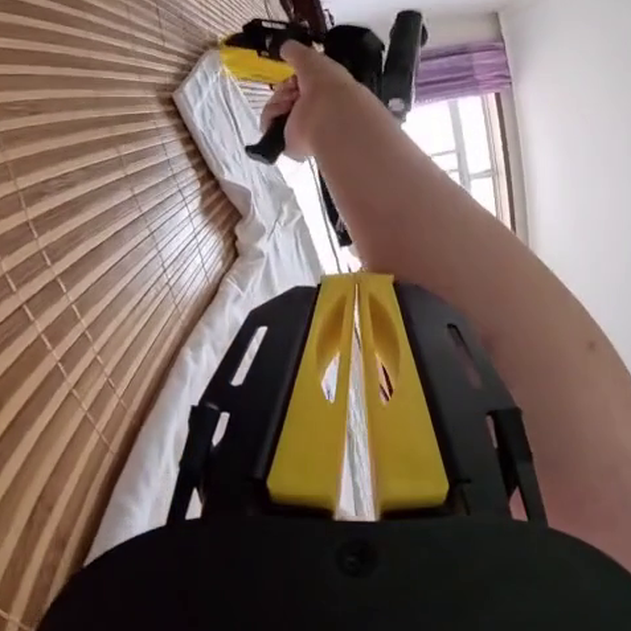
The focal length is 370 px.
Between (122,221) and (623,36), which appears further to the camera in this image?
(623,36)

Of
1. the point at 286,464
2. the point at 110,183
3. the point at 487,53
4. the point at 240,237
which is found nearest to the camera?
the point at 286,464

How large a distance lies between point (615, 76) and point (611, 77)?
0.064 meters

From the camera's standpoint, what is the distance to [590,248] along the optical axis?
359.1 centimetres

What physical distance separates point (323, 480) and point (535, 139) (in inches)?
212.86

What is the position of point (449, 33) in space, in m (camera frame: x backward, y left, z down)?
(-3.720, -1.667, -3.585)

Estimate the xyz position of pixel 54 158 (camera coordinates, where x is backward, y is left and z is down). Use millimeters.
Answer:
(-139, 122, -67)

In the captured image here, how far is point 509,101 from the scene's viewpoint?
4216mm

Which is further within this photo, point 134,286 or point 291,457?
point 134,286

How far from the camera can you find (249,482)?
69mm

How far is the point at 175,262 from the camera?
0.241m

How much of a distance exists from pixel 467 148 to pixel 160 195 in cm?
566.4

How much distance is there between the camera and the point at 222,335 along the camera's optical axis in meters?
0.285

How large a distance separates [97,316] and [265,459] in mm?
128

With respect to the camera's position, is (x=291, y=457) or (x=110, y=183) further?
(x=110, y=183)

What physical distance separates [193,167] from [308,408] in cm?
27.6

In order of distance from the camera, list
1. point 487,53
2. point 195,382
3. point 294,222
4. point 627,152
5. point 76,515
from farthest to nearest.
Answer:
1. point 487,53
2. point 627,152
3. point 294,222
4. point 195,382
5. point 76,515

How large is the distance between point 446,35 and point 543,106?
1.559 meters

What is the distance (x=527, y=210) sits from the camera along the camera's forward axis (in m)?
4.867

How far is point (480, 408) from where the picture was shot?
0.252 feet

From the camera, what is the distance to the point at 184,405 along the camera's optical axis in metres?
0.213

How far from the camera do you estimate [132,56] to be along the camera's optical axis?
0.674 ft

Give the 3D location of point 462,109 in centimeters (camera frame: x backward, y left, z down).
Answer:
(-447.7, -204.5, -288.0)
